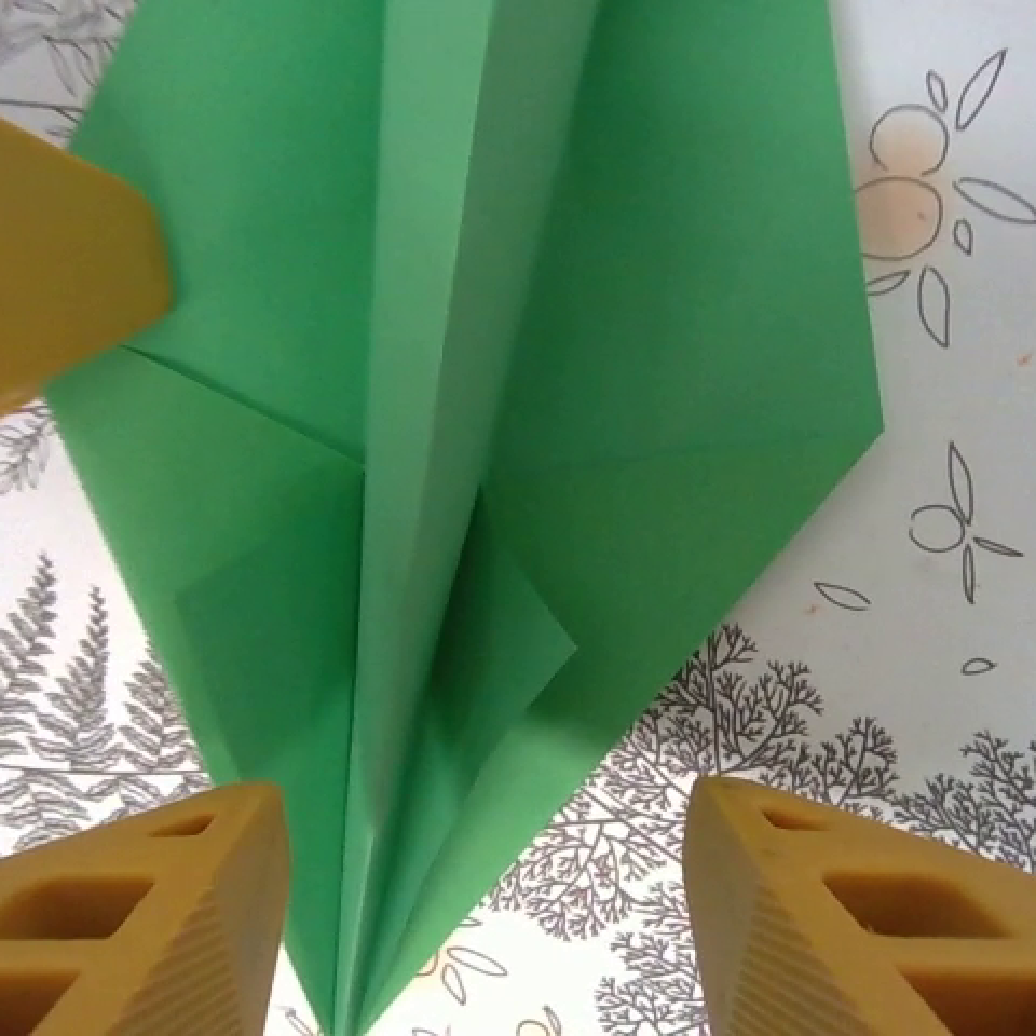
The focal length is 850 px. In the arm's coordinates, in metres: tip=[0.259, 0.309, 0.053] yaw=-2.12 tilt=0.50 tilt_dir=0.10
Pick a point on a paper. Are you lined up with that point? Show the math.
Paper: at (644, 437)
Going straight down, the gripper lands at: (552, 740)
Offset right in the image ~ 0.013 m
Offset up in the image ~ 0.043 m
Image right, in the arm's axes = (cos(yaw), sin(yaw)) = (cos(-2.12), sin(-2.12)) = (-0.522, -0.853)
Image up, in the arm's axes = (-sin(yaw), cos(yaw)) = (0.853, -0.522)
Move = offset right * image right + offset up * image up = 0.013 * (-0.522, -0.853) + 0.043 * (0.853, -0.522) = (0.030, -0.034) m
New position = tip + move = (0.259, 0.309) + (0.030, -0.034) = (0.289, 0.275) m
Length of the move = sqrt(0.030**2 + (-0.034)**2) = 0.045 m
Lined up (within 0.02 m)? 0.045 >= 0.02, so no
